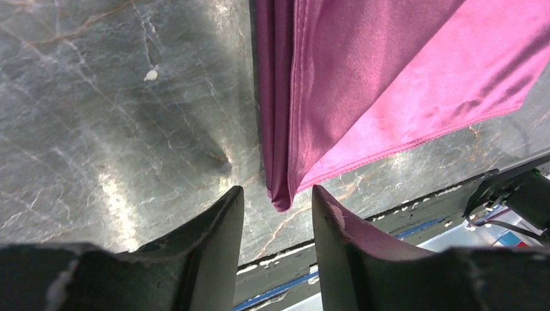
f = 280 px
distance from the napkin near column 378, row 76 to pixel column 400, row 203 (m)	0.18
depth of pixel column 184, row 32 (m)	0.10
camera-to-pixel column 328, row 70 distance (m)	0.13
